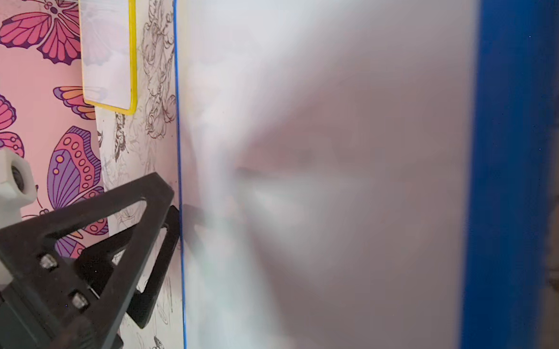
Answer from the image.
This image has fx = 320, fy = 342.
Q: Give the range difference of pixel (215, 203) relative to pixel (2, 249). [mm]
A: approximately 89 mm
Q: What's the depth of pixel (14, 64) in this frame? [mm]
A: approximately 463 mm
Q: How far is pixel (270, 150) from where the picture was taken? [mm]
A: approximately 157 mm
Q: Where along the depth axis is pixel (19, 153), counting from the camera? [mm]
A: approximately 456 mm
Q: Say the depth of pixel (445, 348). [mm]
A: approximately 109 mm
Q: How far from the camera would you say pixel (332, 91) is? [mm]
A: approximately 127 mm
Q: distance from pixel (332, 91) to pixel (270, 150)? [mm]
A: approximately 43 mm
